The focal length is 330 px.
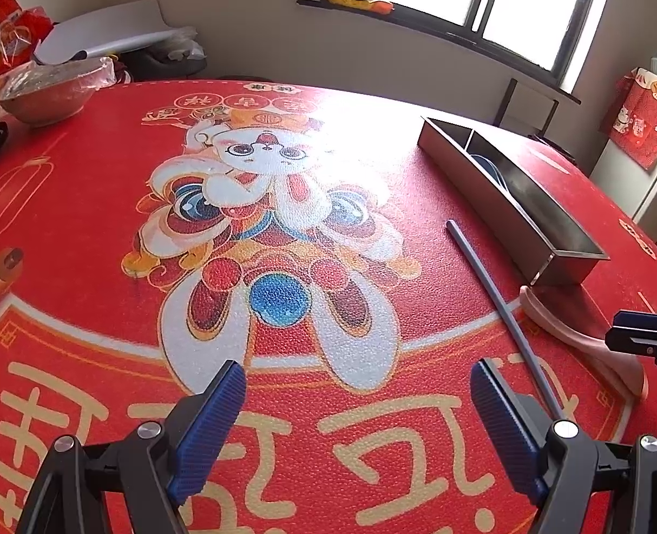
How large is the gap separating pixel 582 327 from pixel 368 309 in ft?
0.609

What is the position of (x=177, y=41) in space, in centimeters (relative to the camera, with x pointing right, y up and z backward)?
(-48.6, 69.6, -78.6)

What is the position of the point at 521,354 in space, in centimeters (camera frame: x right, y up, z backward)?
(12.2, -5.6, -18.1)

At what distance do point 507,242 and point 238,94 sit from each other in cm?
43.9

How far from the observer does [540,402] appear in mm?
154

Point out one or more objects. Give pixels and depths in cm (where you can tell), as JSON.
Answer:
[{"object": "covered bowl", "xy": [47, 96]}, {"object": "chopstick", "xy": [504, 307], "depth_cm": 20.2}]

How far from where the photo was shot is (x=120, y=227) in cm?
20.2

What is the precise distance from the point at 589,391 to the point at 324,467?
184 millimetres

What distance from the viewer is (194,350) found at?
0.150 metres

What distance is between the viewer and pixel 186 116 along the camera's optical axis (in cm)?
36.7

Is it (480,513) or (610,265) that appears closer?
(480,513)

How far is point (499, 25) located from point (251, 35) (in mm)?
1174

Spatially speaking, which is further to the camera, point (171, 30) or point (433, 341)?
point (171, 30)

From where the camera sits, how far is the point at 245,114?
1.292ft

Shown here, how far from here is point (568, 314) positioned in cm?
22.0

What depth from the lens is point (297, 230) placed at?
0.232 meters

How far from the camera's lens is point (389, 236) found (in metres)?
0.247

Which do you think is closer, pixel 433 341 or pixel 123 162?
pixel 433 341
